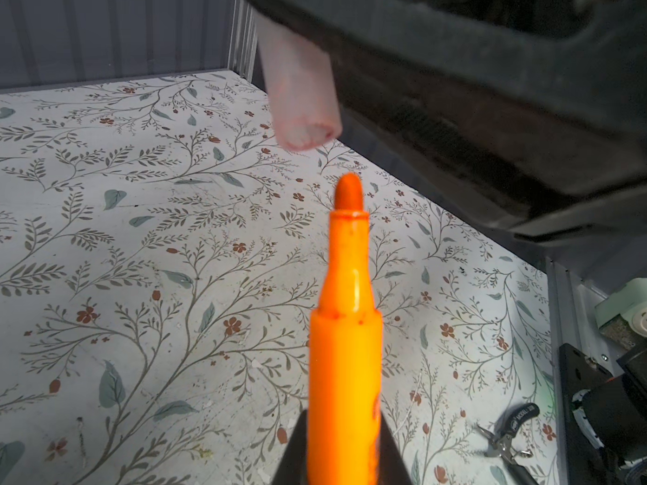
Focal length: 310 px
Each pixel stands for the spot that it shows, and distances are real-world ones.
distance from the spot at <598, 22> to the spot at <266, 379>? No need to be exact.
26 cm.

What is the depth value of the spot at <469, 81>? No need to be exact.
5 cm.

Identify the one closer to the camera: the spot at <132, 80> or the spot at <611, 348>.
The spot at <611, 348>.

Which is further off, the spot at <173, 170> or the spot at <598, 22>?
The spot at <173, 170>.

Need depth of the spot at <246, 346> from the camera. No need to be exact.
27 cm.

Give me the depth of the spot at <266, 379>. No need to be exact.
26 cm.

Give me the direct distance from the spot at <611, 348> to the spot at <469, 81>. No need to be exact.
57 cm.

